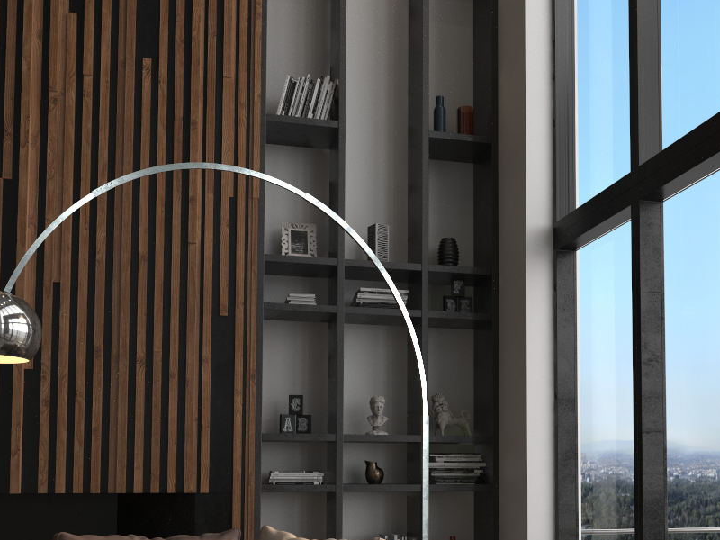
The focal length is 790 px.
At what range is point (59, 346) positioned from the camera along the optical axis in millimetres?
4097

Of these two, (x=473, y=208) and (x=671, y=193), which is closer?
(x=671, y=193)

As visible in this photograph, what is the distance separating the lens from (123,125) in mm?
4459

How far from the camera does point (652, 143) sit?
3.73m

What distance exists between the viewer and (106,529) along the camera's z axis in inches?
171

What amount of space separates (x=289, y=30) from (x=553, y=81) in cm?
171

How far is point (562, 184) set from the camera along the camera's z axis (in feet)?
15.0

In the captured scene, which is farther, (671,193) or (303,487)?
(303,487)

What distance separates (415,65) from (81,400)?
2885 mm

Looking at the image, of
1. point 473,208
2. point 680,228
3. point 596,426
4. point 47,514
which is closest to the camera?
point 680,228

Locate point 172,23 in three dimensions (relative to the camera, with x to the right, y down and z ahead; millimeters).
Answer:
(-1015, -1306, 4656)

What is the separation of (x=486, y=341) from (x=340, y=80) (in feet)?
5.81

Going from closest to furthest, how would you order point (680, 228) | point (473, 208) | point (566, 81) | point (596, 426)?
point (680, 228), point (596, 426), point (566, 81), point (473, 208)

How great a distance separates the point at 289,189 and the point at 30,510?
246cm

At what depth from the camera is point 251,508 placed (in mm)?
4093

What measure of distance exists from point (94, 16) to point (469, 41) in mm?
2363

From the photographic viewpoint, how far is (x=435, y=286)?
202 inches

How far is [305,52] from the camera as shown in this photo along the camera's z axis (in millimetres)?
5313

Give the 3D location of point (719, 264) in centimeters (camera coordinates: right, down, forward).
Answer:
(145, -2, 319)

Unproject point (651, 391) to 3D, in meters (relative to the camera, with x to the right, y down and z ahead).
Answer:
(1.30, 0.53, 3.45)

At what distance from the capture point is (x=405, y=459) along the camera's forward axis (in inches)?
190

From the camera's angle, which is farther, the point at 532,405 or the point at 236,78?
the point at 236,78

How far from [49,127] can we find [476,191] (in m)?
2.55
